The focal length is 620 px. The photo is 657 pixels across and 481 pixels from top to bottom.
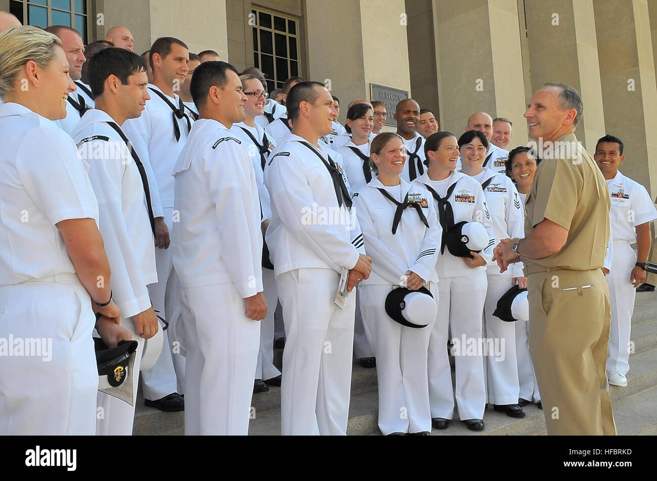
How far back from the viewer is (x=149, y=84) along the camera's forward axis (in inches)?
189

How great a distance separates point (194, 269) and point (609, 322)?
2444mm

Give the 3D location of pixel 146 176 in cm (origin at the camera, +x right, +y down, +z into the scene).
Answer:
(-106, -37, 360)

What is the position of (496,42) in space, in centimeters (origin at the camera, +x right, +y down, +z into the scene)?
(287, -338, 1055)

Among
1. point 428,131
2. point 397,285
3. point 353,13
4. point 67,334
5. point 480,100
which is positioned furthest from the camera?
point 480,100

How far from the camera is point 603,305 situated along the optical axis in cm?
356

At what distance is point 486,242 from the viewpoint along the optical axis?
5.08 meters

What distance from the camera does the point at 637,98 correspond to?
13.8 m

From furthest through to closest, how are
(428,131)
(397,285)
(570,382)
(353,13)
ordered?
1. (353,13)
2. (428,131)
3. (397,285)
4. (570,382)

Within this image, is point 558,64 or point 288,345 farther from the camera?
point 558,64

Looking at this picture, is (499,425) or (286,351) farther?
(499,425)

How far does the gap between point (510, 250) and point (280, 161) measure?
162cm

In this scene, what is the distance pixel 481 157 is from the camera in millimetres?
5934

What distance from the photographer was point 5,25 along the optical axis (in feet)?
12.6

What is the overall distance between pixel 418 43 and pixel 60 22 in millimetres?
7250

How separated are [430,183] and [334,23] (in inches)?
175

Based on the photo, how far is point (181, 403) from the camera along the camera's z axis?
4121mm

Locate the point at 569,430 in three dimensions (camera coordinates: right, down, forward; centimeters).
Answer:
(134, 106, 344)

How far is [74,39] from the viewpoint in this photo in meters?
4.41

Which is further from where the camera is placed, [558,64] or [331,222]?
[558,64]

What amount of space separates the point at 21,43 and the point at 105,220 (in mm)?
873

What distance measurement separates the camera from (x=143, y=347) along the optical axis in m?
3.02
